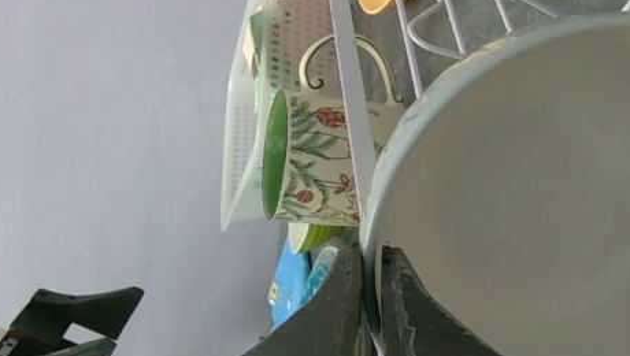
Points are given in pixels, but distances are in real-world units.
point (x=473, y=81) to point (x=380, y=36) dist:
0.459 m.
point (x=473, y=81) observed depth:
0.139 m.
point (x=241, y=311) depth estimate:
1.094 m.
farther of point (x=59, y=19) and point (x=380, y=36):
Point (x=59, y=19).
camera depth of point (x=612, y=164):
0.158 m.
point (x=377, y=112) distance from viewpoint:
0.460 m.
